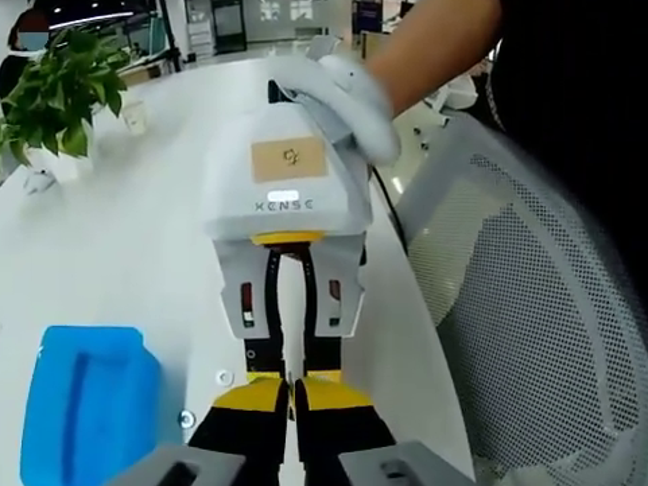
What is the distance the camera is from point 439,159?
0.298 metres

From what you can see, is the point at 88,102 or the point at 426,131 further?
the point at 426,131

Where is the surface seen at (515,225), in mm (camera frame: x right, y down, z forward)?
(191, -18, 236)

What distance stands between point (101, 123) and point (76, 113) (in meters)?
0.545

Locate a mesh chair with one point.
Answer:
(554, 331)

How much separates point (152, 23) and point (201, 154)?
1.373 m

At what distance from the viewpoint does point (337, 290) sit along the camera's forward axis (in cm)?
16.0

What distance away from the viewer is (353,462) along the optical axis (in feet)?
0.166

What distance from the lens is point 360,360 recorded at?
232 millimetres

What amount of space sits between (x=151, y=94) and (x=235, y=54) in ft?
15.289

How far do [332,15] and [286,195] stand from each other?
5.990m

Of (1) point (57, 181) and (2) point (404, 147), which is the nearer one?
(1) point (57, 181)

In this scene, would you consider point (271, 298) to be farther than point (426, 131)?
No

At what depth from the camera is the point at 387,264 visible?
30.9 centimetres

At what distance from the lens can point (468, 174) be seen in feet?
0.947

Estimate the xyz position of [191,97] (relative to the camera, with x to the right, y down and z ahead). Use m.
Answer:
(-0.433, -0.502, 0.803)

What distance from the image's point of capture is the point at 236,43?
4.435m

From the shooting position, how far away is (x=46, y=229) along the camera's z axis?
33.4 centimetres
